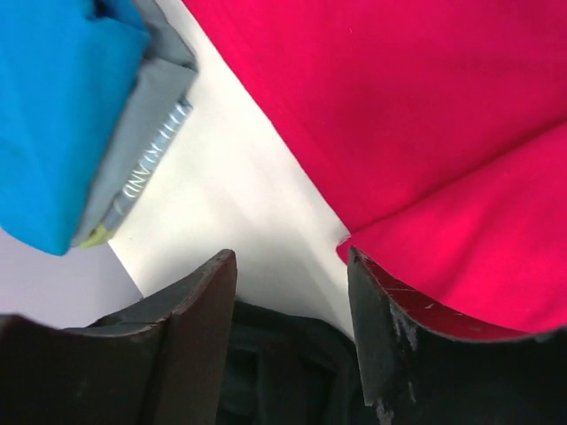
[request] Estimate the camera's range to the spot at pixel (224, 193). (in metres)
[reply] About 0.257 metres from the camera.
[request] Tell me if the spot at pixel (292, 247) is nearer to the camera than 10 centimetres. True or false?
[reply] false
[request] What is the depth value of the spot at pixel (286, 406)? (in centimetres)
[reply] 17.1 centimetres.
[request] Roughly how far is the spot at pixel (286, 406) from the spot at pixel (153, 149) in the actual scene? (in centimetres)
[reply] Approximately 20.0 centimetres.
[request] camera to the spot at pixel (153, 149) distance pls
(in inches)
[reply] The camera is 10.4 inches from the spot at pixel (153, 149).
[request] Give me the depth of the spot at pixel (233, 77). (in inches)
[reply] About 8.4 inches.
